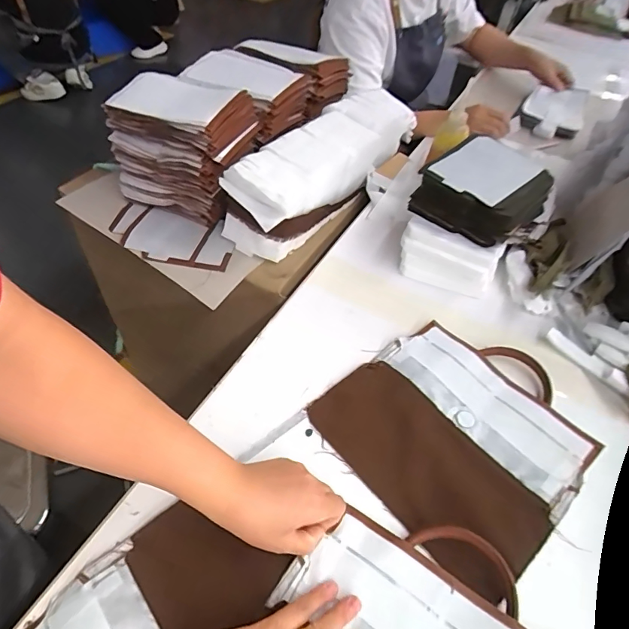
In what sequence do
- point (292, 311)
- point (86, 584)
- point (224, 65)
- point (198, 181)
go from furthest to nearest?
point (224, 65)
point (198, 181)
point (292, 311)
point (86, 584)

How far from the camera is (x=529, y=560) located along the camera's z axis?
1.312ft

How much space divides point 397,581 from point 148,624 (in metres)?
0.204

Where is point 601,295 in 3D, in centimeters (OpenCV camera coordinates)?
(37.5, -2.5, 57.1)

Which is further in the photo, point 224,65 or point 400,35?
point 400,35

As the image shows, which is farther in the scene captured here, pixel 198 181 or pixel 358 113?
pixel 358 113

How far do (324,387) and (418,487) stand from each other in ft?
0.477

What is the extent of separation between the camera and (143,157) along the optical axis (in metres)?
0.694

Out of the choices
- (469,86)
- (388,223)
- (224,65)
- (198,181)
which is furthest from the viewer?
(469,86)

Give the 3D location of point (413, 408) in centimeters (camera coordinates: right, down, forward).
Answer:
(10.8, 10.3, 47.9)

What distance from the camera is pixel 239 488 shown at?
340 mm

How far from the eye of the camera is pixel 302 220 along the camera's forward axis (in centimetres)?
66.0

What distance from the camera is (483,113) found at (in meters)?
0.827

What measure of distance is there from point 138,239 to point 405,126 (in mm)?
527

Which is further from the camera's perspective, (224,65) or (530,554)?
(224,65)

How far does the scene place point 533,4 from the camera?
1.442 metres

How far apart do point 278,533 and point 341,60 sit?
848 millimetres

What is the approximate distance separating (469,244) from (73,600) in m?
0.572

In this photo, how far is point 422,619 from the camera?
0.357m

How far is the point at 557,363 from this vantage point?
0.542 meters

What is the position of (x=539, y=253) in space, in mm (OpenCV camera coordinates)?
(318, -86, 620)

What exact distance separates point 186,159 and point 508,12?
1357 millimetres

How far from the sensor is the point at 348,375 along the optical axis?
0.519 m
